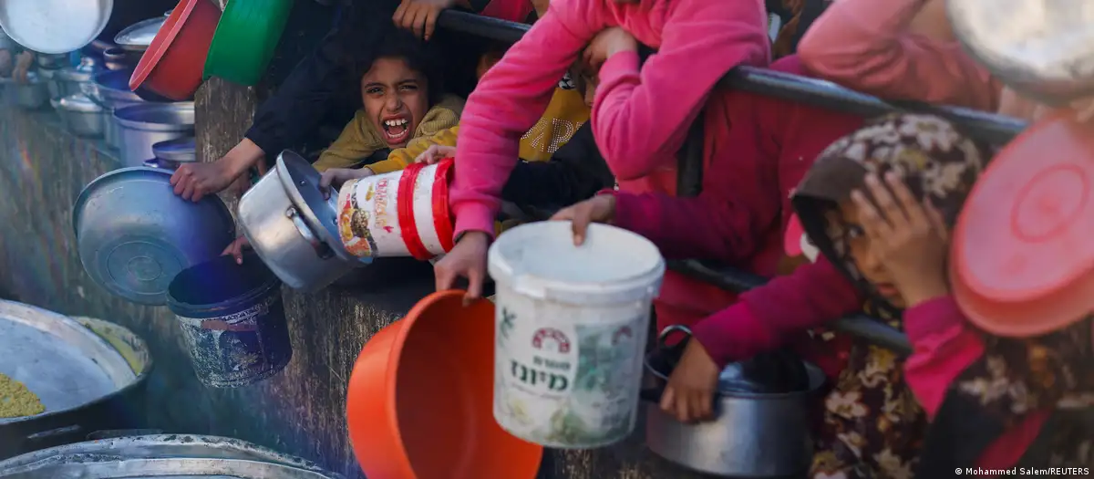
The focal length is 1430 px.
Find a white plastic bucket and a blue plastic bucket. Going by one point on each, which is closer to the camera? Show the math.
White plastic bucket: pixel (570, 330), depth ≈ 165.6 cm
Blue plastic bucket: pixel (232, 320), depth ≈ 242.9 cm
Comparison: 165.6 < 242.9
Closer to the camera: white plastic bucket
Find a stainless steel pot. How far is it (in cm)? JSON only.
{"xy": [295, 225], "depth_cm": 222.1}
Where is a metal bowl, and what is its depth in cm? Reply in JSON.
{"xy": [144, 232], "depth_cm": 258.9}
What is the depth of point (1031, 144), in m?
1.496
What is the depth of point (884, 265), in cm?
161.5
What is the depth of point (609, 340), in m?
1.663
